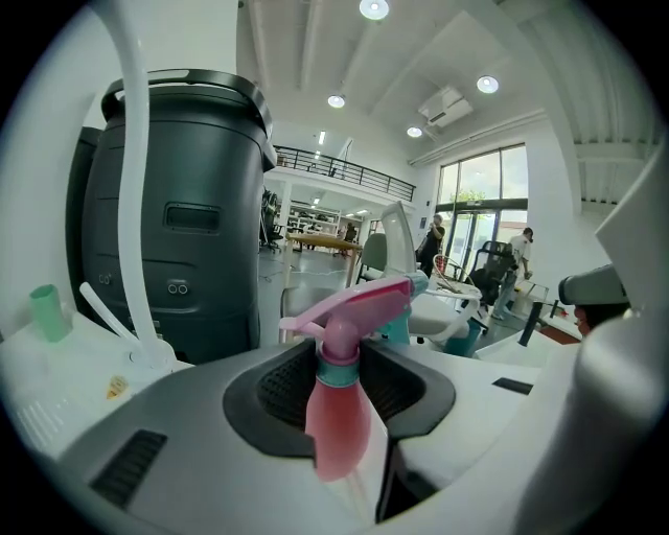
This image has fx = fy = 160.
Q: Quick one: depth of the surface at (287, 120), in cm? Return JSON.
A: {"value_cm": 406.2}
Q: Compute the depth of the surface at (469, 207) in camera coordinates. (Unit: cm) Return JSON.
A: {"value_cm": 387.6}
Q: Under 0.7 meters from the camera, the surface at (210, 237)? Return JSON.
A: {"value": true}
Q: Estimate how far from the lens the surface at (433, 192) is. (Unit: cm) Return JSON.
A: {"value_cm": 497.9}
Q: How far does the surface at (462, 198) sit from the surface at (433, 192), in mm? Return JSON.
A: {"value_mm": 1126}
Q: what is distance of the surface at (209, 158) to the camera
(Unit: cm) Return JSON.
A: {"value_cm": 25.1}
